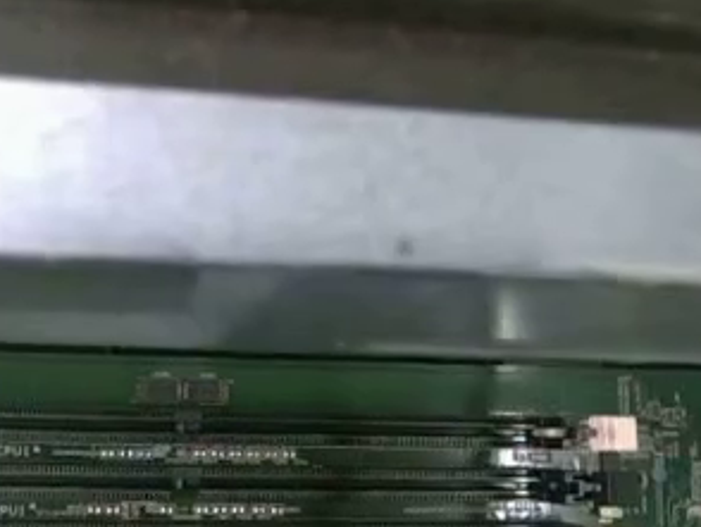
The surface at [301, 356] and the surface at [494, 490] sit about 2 inches from each other.
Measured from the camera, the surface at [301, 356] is 7 inches away.
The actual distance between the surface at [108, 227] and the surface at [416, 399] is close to 6 inches.
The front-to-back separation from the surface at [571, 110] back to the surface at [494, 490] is 6 inches.
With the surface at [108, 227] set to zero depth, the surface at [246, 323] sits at 5 inches.
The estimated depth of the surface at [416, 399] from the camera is 7 inches.
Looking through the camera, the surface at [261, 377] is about 7 inches away.
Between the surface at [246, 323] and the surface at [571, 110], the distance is 5 inches.
